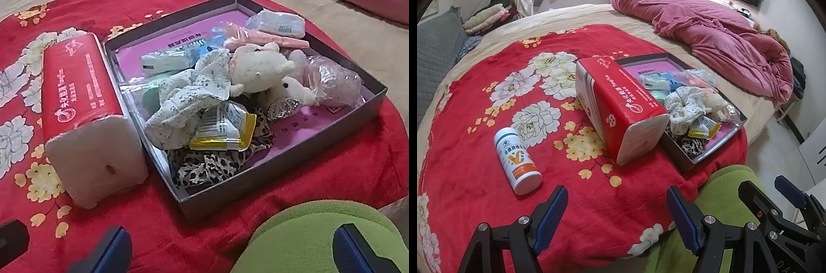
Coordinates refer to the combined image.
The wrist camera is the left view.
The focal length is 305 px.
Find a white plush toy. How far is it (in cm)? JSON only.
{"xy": [263, 67], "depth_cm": 24.2}
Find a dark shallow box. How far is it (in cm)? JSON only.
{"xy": [187, 201], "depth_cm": 21.7}
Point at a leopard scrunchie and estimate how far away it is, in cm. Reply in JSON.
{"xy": [208, 169], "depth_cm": 23.8}
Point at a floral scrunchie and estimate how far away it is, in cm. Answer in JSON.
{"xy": [187, 102], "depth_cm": 22.9}
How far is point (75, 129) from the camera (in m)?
0.206
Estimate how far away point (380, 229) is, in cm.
19.0
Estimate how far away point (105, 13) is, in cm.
54.1
